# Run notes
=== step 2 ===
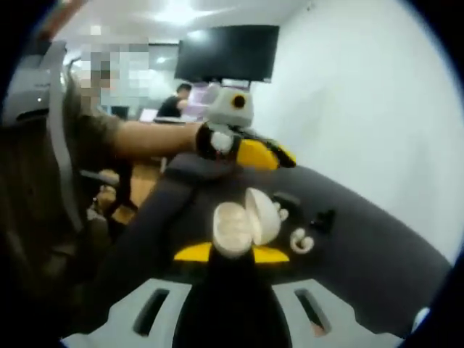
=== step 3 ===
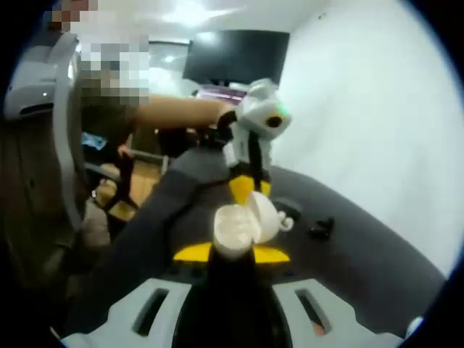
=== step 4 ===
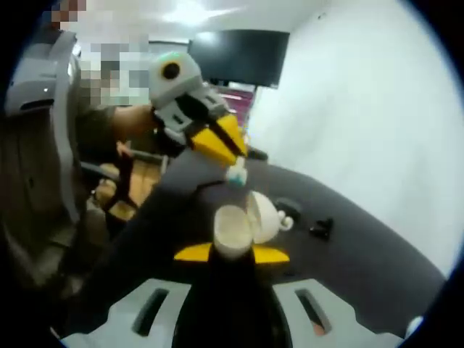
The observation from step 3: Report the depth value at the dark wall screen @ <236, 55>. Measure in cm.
I'd say 64.5 cm.
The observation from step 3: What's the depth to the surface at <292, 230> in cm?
Around 19.6 cm.
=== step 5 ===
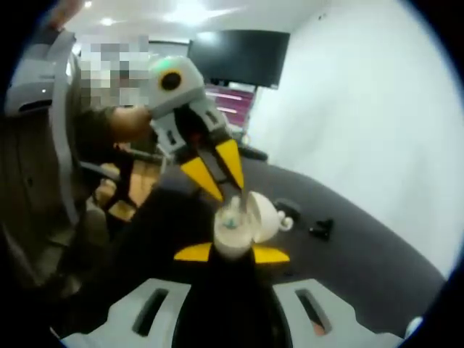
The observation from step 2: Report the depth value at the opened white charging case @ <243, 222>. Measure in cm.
11.9 cm, roughly.
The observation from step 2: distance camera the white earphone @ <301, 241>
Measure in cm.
I'd estimate 14.5 cm.
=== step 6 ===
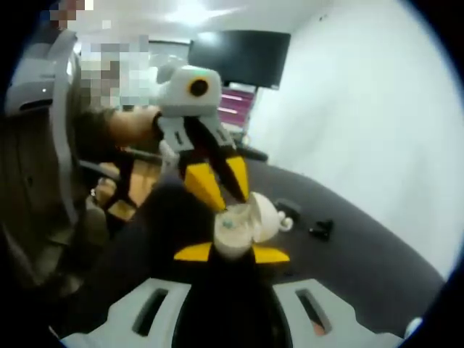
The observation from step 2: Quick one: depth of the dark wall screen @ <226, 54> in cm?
Close to 63.1 cm.
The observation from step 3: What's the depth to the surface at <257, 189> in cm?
Around 22.0 cm.
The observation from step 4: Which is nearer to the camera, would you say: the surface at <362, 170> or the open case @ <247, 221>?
The open case @ <247, 221>, by the look of it.
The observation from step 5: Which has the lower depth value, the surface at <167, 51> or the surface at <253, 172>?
The surface at <253, 172>.
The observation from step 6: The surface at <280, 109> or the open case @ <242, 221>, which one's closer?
That would be the open case @ <242, 221>.
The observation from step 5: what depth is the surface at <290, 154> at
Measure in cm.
It's roughly 110.0 cm from the lens.
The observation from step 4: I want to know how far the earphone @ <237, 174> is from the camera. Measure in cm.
Its depth is about 13.8 cm.
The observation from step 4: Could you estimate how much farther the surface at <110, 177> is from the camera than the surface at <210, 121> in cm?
Around 24.3 cm deeper.
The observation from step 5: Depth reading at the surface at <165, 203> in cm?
Maybe 17.4 cm.
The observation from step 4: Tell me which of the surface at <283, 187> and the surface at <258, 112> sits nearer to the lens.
Looks like the surface at <283, 187>.
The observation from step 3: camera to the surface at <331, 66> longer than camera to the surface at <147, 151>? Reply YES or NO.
NO
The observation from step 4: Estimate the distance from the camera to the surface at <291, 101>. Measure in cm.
About 116.3 cm from the camera.
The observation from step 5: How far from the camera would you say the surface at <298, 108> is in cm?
The surface at <298, 108> sits about 105.8 cm away.
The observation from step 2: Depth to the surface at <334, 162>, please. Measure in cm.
The depth is 65.0 cm.
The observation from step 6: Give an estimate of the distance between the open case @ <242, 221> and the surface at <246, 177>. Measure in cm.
About 4.8 cm.
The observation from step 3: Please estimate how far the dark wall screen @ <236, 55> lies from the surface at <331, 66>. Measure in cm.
Looks like 63.9 cm.
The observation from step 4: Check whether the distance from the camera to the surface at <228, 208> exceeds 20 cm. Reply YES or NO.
NO
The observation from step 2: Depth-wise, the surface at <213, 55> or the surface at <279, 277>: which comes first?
It's the surface at <279, 277>.
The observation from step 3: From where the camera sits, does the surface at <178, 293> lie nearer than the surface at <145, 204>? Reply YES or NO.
YES
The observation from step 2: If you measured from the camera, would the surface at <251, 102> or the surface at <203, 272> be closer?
the surface at <203, 272>
